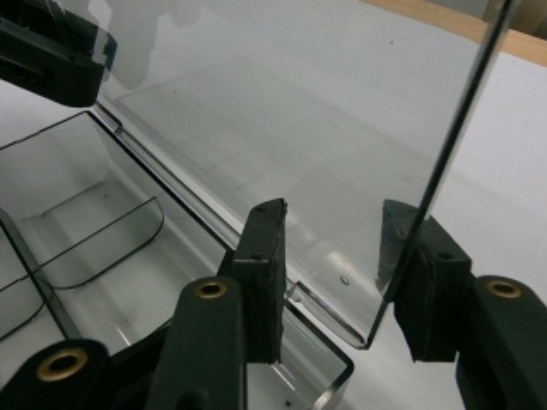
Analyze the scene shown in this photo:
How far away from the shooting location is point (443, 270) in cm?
6.8

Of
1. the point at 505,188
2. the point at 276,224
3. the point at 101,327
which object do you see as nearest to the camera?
the point at 276,224

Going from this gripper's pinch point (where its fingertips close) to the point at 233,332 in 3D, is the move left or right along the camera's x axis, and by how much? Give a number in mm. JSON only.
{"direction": "left", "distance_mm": 24}

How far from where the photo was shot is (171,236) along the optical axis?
196mm

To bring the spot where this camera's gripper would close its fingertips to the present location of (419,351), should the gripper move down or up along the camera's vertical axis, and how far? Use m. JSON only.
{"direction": "down", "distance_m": 0.022}

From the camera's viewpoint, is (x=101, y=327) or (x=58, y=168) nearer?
(x=101, y=327)

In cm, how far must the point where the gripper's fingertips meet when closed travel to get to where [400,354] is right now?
7.3

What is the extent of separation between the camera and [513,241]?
17.8 centimetres

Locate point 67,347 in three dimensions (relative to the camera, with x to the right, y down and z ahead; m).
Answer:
(-0.032, 0.023, 0.061)

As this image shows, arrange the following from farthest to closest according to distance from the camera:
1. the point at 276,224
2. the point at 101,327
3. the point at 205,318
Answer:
1. the point at 101,327
2. the point at 276,224
3. the point at 205,318

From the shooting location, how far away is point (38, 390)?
0.173 ft

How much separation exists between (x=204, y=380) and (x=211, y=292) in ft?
0.07

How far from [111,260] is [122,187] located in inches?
2.11

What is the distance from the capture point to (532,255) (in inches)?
6.76

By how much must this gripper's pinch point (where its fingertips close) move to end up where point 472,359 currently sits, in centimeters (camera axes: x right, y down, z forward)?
(1.9, 2.0, -4.6)

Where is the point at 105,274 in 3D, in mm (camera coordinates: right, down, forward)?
(-80, 33, 184)

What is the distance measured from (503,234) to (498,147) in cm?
7.0

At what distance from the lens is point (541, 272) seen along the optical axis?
0.543 feet

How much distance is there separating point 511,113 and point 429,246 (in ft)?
0.75

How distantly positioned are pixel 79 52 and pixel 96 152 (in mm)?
55

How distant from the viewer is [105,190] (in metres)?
0.22

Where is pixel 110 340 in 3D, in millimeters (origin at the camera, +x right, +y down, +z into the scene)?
(-68, 57, 162)

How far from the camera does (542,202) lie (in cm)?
19.2

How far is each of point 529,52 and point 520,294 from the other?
0.37 metres

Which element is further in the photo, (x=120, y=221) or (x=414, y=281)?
(x=120, y=221)

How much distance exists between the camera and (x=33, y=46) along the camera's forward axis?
5.94 inches

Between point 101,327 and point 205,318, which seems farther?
point 101,327
